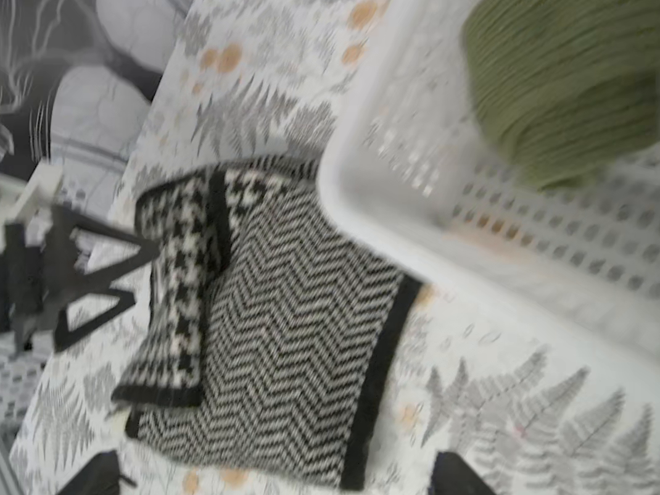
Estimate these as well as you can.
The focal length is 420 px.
<question>Is the gripper currently to the right of the fabric at pixel (610, 8), so that it must move left? Answer yes or no.</question>
<answer>No.</answer>
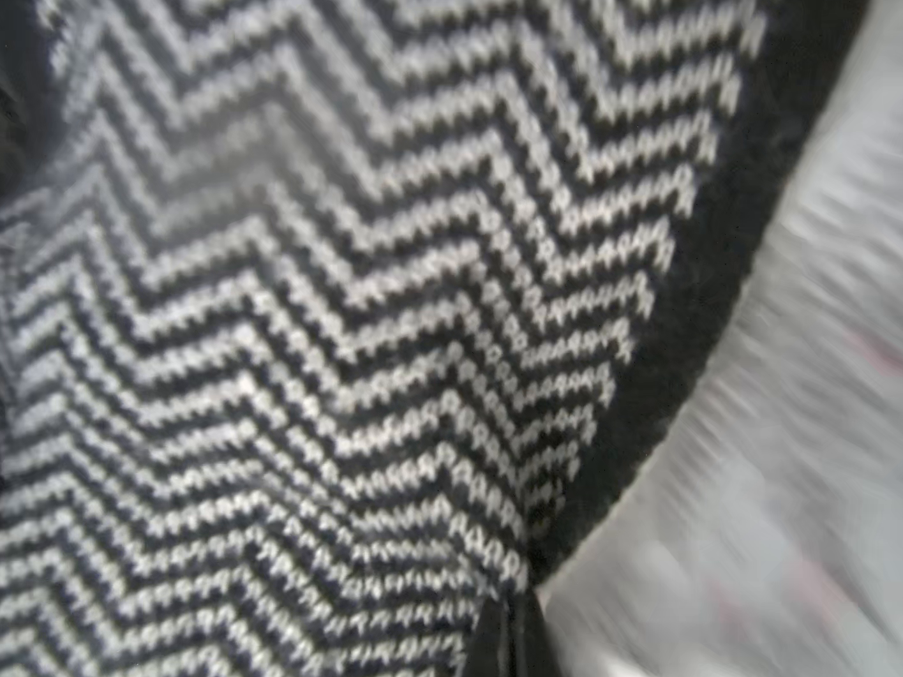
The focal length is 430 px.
<question>Is the gripper currently to the right of the fabric at pixel (309, 288), so that it must move left? Answer yes or no.</question>
<answer>Yes.</answer>
